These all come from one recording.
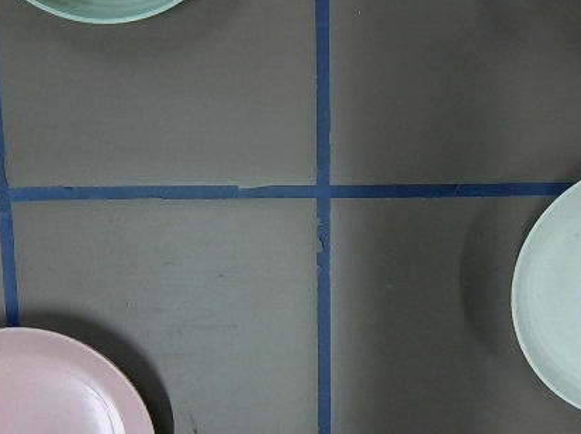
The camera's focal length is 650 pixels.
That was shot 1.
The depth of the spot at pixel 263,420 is 20.7 inches.
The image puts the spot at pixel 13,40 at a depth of 19.6 inches.
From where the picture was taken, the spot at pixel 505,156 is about 19.0 inches away.
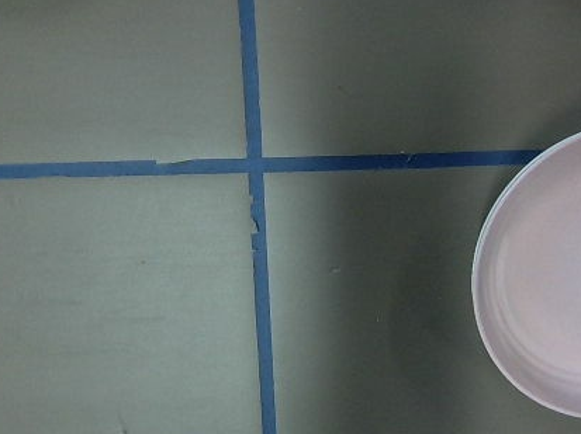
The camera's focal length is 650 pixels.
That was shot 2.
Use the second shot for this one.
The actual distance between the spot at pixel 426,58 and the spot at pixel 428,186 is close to 3.3 inches.
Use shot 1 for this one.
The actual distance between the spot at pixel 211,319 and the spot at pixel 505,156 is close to 10.2 inches.
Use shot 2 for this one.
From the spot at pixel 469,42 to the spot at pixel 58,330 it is 13.4 inches.
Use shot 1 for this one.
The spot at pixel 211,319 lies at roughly 20.4 inches from the camera.
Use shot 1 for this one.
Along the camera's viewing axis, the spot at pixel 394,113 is 19.1 inches out.
